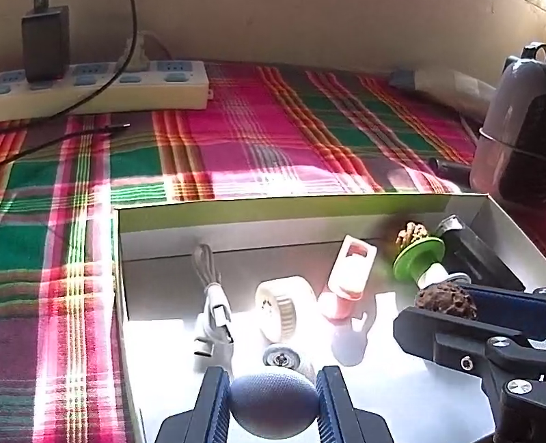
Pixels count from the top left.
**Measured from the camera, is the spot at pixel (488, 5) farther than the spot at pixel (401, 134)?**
yes

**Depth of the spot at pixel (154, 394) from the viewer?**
Maybe 15.5cm.

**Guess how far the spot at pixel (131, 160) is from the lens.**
Close to 28.8cm.

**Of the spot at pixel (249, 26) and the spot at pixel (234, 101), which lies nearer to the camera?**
The spot at pixel (234, 101) is nearer the lens.

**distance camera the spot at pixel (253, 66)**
It's about 48.9cm away.

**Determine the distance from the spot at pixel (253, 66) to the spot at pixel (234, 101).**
Straight line: 11.4cm.

